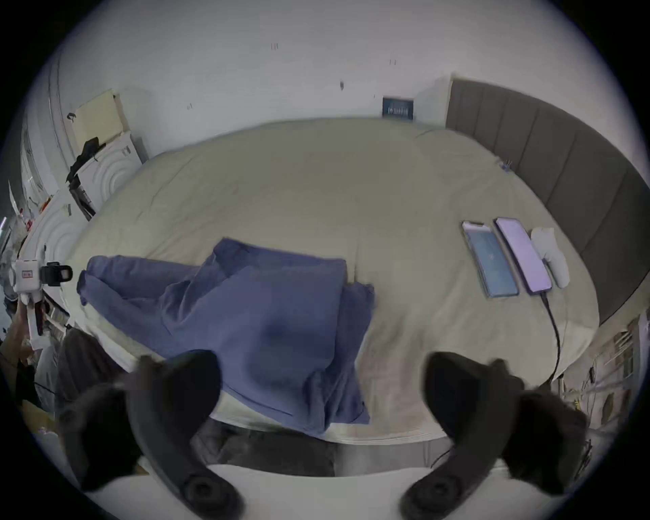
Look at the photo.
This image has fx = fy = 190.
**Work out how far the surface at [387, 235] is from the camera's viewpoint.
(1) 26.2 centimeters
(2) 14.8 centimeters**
(1) 26.2 centimeters

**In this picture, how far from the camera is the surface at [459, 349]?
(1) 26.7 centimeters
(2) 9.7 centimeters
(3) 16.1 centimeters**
(3) 16.1 centimeters

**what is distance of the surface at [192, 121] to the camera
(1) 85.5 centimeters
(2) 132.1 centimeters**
(1) 85.5 centimeters

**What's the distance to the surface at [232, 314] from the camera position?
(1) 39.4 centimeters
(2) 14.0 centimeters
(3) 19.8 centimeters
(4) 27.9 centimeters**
(3) 19.8 centimeters

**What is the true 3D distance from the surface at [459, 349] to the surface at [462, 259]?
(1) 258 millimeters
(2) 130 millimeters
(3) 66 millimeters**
(2) 130 millimeters

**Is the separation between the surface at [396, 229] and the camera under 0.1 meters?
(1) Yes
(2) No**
(2) No

